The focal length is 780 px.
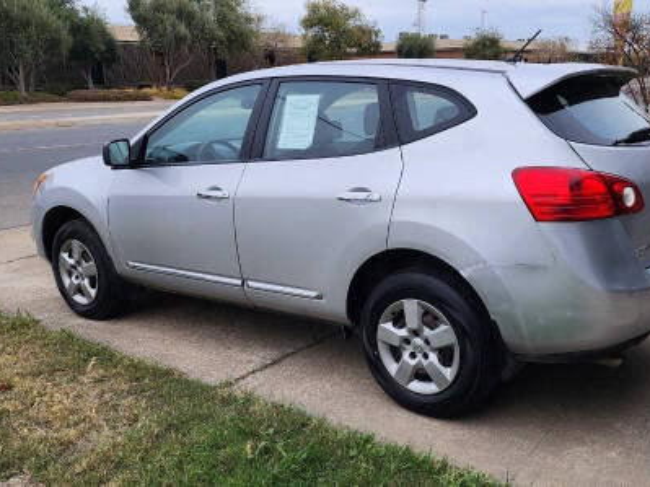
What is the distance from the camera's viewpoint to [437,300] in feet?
10.9

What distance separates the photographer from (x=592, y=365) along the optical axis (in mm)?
4051

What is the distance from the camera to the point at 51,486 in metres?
3.08

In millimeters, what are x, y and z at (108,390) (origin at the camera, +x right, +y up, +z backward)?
(-1063, -723, -3927)

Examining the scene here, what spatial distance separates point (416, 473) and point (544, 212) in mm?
1140

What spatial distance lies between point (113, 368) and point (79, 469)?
1.06m

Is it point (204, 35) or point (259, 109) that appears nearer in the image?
point (259, 109)

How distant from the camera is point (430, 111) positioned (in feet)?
11.5

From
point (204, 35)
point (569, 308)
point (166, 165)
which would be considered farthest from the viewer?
point (204, 35)

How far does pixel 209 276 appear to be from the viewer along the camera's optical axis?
172 inches

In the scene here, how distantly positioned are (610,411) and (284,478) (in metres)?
1.57

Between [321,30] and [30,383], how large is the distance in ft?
179

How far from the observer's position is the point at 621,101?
12.4 feet

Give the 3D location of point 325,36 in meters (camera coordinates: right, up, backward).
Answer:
(0.03, 14.95, -56.35)

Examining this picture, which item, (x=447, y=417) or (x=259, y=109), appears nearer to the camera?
(x=447, y=417)

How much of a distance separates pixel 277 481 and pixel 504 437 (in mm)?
1013

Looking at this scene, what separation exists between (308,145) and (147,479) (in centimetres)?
174

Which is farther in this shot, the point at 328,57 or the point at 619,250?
the point at 328,57

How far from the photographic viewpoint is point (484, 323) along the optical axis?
10.8ft

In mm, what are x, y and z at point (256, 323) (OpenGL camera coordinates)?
(-429, -504, -4962)

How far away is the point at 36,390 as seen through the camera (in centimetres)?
394

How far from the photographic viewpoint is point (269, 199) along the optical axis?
392 centimetres

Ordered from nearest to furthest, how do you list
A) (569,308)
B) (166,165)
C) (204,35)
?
1. (569,308)
2. (166,165)
3. (204,35)
